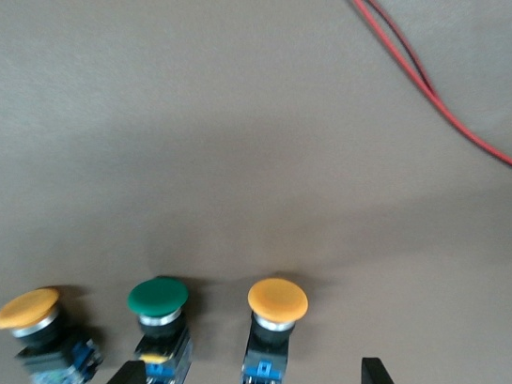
To keep clear of the green-capped button seen at 160,296, which way should the gripper head, left or right, from the camera's view?
Answer: right
If the photo were cut vertically halfway between the yellow-capped button seen at 277,299 and the green-capped button seen at 160,296, would the green-capped button seen at 160,296 be on the left or right piece?
Answer: left
